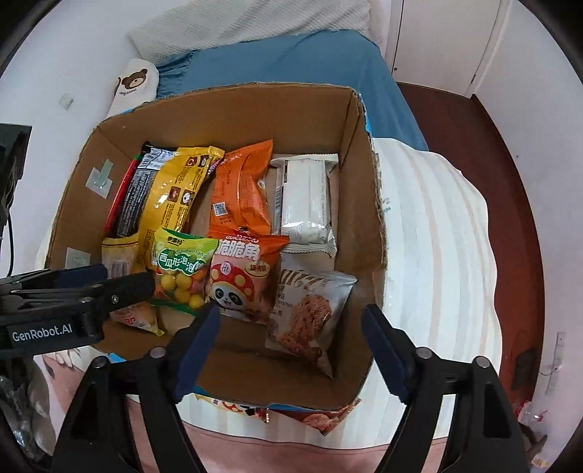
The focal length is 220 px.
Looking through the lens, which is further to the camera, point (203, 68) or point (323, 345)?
point (203, 68)

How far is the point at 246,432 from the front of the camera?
19.4 cm

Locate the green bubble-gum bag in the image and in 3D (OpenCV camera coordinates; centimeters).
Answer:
(180, 271), at (-10.2, 2.4, 19.5)

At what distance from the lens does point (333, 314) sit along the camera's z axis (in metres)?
0.16

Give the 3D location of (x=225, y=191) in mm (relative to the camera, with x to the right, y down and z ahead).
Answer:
(-67, -57, 223)

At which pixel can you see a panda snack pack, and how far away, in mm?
(241,280), 186 mm

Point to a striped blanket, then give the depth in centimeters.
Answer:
(437, 237), 22.0 centimeters

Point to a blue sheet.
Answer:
[292, 62]

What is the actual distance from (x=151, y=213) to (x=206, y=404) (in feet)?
0.75

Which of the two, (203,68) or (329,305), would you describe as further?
(203,68)

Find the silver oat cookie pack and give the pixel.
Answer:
(310, 320)

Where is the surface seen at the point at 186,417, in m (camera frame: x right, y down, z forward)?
(-0.131, 0.218, 0.202)

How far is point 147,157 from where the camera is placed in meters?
0.23

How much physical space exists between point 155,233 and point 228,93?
6.19 inches

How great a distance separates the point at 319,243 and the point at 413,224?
4.66 inches

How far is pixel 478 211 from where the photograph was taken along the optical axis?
24.4 cm

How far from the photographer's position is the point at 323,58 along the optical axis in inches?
29.24

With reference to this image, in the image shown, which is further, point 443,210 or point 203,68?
point 203,68

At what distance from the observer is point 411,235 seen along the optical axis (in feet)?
0.74

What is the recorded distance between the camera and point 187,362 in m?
0.07

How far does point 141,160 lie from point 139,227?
91mm

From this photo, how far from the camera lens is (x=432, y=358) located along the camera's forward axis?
0.06 metres

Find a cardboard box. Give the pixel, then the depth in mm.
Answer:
[364,153], 151 mm
